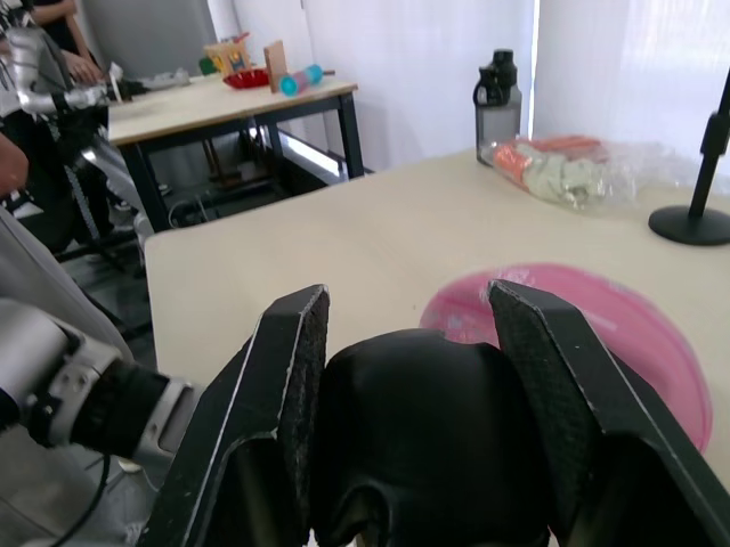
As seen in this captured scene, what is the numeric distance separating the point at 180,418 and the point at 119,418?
0.037 metres

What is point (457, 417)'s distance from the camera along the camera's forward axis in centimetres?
6.8

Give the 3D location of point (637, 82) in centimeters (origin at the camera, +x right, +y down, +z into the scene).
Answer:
(44.7, -30.6, 72.7)

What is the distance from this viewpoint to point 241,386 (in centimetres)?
6.2

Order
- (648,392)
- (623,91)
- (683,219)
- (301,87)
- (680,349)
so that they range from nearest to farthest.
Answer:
(648,392) → (680,349) → (683,219) → (623,91) → (301,87)

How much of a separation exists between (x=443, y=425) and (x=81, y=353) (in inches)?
11.83

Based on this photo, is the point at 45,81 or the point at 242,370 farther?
the point at 45,81

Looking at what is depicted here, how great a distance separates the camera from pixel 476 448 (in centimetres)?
6.5

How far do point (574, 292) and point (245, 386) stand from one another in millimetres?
244

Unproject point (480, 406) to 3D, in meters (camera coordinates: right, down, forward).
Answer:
(0.018, 0.022, 0.071)

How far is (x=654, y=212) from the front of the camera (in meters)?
0.589

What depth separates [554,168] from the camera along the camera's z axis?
663 mm

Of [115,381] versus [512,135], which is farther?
[512,135]

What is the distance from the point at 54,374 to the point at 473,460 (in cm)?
30.7

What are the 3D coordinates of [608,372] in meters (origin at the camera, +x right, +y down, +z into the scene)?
(0.034, 0.014, 0.062)

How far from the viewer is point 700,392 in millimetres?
232

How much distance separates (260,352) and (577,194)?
663 mm

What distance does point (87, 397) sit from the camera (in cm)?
27.8

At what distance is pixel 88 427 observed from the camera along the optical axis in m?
0.276

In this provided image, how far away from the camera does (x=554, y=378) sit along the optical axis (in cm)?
6.5

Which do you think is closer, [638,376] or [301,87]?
[638,376]

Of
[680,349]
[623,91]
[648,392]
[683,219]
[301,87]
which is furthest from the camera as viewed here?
[301,87]

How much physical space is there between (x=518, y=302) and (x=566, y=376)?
0.063 feet
